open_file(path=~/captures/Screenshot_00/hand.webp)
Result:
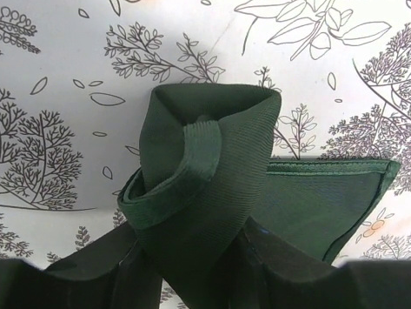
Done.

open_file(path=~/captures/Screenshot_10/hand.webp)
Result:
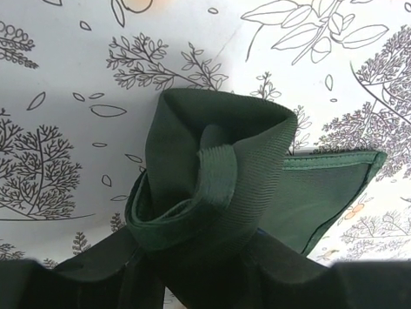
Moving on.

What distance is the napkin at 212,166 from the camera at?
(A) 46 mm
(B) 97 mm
(B) 97 mm

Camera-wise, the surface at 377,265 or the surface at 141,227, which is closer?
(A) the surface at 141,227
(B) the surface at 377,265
(B) the surface at 377,265

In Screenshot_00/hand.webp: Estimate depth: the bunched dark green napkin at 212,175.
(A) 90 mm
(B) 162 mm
(A) 90 mm

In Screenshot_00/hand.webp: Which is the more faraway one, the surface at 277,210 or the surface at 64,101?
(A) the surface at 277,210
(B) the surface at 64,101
(A) the surface at 277,210

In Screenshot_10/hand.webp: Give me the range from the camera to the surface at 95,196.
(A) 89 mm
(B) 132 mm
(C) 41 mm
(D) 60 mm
(B) 132 mm

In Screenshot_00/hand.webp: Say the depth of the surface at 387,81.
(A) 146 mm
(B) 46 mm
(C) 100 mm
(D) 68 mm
(A) 146 mm

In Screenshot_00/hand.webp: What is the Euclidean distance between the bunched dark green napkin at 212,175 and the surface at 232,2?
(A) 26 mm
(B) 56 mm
(B) 56 mm

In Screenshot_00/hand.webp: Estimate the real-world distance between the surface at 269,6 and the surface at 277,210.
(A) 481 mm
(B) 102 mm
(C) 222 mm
(B) 102 mm

